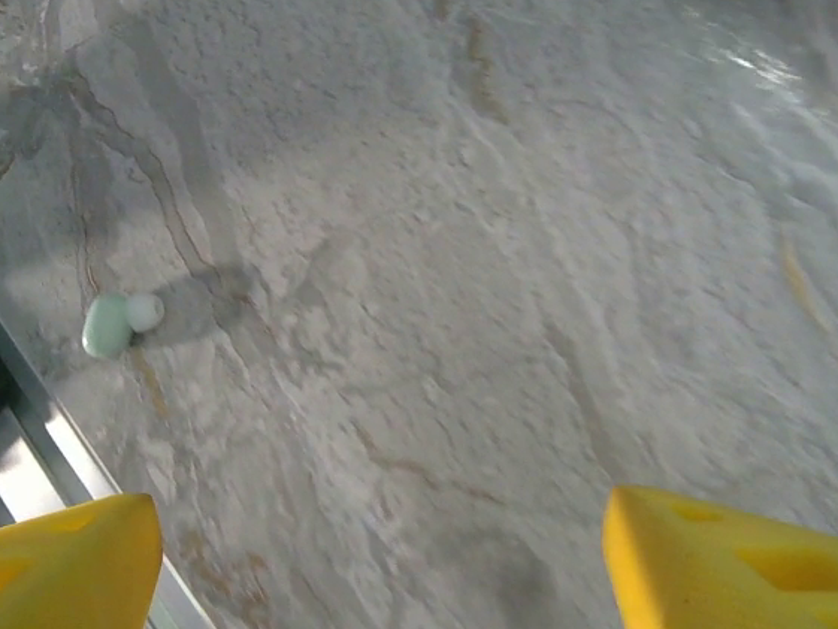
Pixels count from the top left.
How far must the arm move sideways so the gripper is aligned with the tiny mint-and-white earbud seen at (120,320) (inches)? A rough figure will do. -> 3 left
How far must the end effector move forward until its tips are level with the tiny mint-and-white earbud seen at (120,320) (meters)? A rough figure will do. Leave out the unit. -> 0.10
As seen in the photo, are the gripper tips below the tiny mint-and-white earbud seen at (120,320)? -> yes
